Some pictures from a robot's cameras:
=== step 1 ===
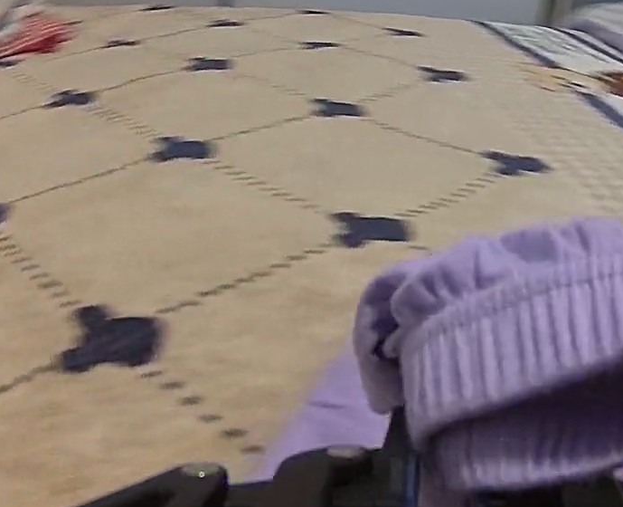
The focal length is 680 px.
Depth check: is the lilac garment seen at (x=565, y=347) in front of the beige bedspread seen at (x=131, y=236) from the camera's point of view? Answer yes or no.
yes
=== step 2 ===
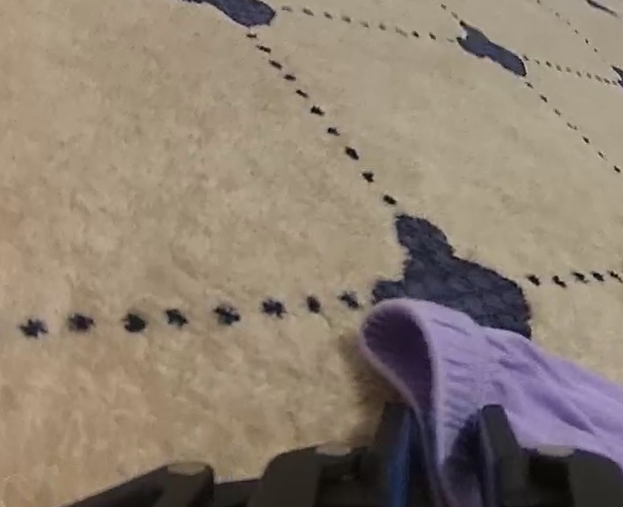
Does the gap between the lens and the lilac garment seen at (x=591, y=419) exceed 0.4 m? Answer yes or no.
no
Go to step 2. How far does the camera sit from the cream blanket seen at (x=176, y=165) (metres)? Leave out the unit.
0.228
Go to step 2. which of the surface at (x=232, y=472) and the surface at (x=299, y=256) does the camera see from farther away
surface at (x=299, y=256)
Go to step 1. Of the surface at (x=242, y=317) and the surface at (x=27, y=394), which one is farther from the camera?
surface at (x=242, y=317)
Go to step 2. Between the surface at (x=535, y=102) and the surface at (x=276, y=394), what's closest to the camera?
surface at (x=276, y=394)
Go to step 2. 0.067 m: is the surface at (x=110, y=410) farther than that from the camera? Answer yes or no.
yes
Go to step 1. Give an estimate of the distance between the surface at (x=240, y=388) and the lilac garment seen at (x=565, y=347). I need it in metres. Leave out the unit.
0.262
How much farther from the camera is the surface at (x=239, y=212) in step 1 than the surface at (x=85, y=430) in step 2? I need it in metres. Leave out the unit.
0.362
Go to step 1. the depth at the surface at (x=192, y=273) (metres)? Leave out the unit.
0.431
